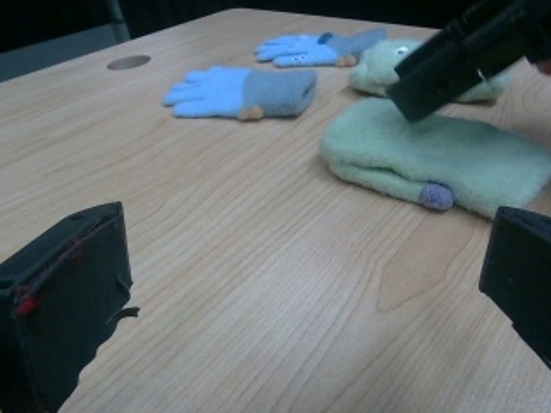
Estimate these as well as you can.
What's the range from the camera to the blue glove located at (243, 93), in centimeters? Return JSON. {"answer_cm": 29.6}
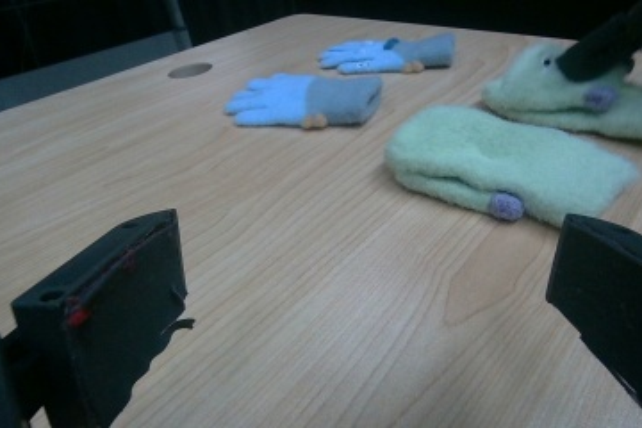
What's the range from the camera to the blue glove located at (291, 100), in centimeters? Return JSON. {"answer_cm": 30.6}
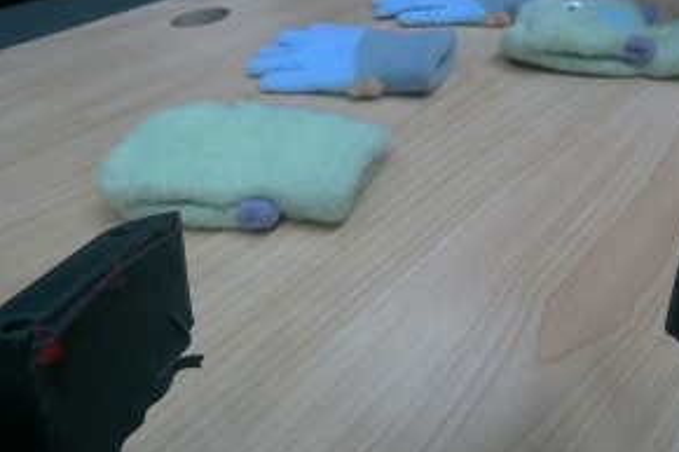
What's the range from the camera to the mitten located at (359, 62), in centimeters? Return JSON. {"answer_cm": 29.3}
